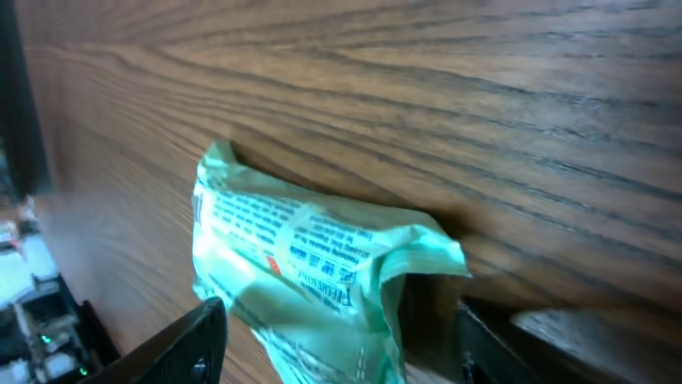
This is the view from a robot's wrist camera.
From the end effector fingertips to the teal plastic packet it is 0.020 m.
